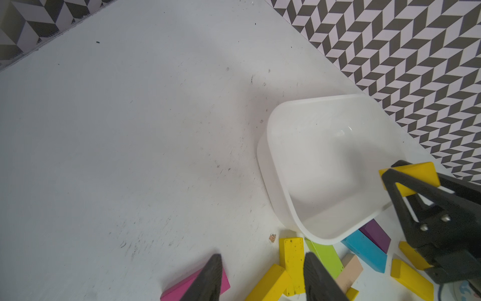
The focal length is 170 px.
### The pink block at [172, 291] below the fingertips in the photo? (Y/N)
Y.

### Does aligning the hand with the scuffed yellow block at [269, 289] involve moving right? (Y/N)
Y.

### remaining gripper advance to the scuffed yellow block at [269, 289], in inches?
~2.0 inches.

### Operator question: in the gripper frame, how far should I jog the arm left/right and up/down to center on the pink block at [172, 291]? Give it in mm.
Left: 80 millimeters; down: 95 millimeters.

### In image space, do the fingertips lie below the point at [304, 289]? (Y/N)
N.

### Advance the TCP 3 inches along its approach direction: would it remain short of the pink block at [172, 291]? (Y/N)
N.

